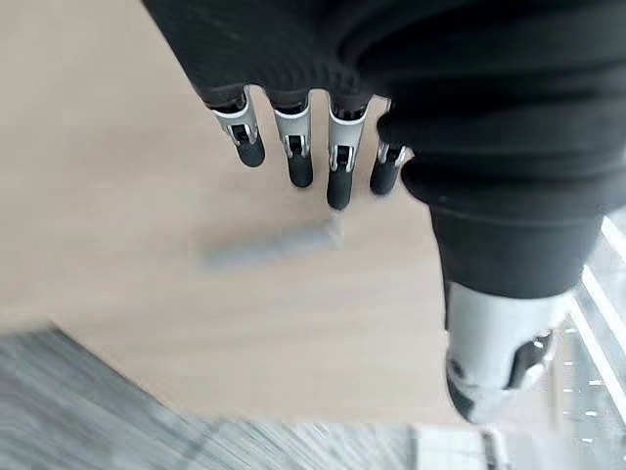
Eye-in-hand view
What is the depth separation between point 11,390 and point 196,446, the farther of the two?
0.290 meters
How distant is point 508,298 from point 435,226?
0.020 meters
Point 196,446 to point 11,390, how far?
0.451 meters
Tell me the distance from the viewpoint to point 184,450.
0.784 meters
